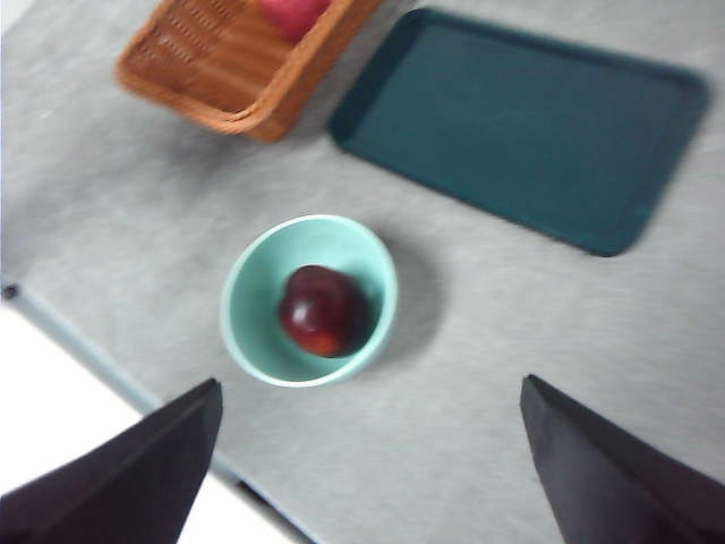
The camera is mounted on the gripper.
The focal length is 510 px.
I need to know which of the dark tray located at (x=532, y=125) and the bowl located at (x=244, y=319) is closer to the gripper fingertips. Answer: The bowl, it's closer.
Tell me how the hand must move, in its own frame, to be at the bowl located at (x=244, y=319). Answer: It's 8.9 cm left, 8.7 cm down and 21.3 cm forward.
